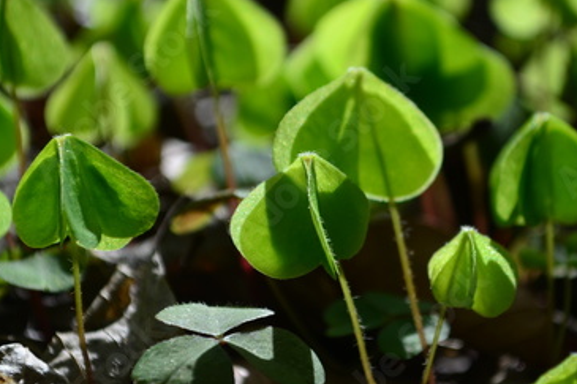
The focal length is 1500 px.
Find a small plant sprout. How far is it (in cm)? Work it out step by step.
Position in the image: (369, 147)
Edge pixels: (328, 87), (426, 346)
Size in the image = √((426 − 328)² + (346 − 87)²) = 277 px
Real size ≈ 4.7 cm
Depth = focal length × real size / size in the image = 1500 × 4.7 / 277 = 25.5 cm
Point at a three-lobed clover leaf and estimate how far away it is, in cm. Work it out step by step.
Position in the image: (410, 57)
Edge pixels: (316, 27), (514, 90)
Size in the image = √((514 − 316)² + (90 − 27)²) = 208 px
Real size ≈ 4.3 cm
Depth = focal length × real size / size in the image = 1500 × 4.3 / 208 = 31.0 cm
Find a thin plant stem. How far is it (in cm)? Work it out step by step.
Position in the image: (407, 272)
Edge pixels: (391, 199), (424, 350)
Size in the image = √((424 − 391)² + (350 − 199)²) = 155 px
Real size ≈ 2.6 cm
Depth = focal length × real size / size in the image = 1500 × 2.6 / 155 = 25.2 cm
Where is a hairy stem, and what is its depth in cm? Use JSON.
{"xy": [81, 315], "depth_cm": 25.1}
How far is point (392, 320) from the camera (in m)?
0.274
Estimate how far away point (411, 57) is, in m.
0.308
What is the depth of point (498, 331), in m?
0.289
